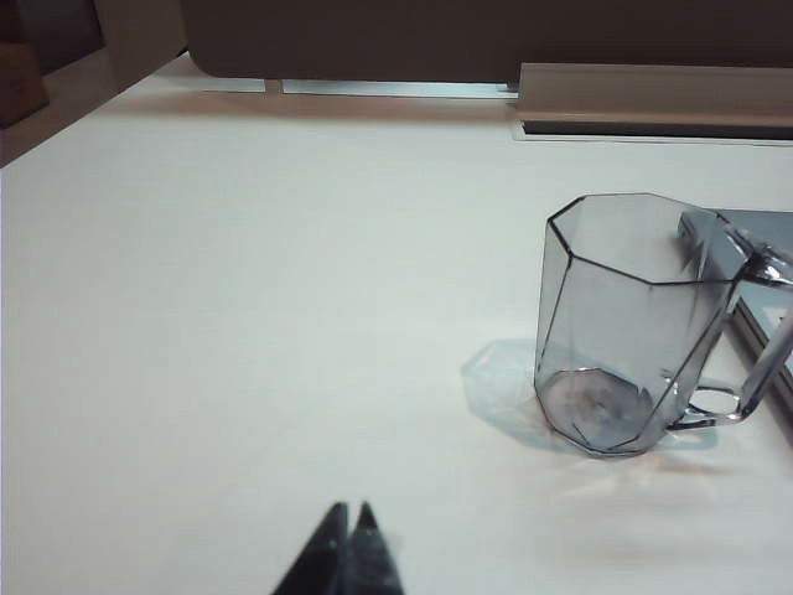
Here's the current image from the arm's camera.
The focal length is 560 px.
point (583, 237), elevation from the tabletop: 0.09 metres
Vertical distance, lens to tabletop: 0.22 metres
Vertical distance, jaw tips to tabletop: 0.13 metres
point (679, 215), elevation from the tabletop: 0.10 metres
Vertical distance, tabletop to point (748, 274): 0.10 metres
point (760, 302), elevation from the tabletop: 0.02 metres
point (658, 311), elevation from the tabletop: 0.09 metres
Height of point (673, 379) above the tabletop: 0.05 metres
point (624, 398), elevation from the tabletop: 0.04 metres
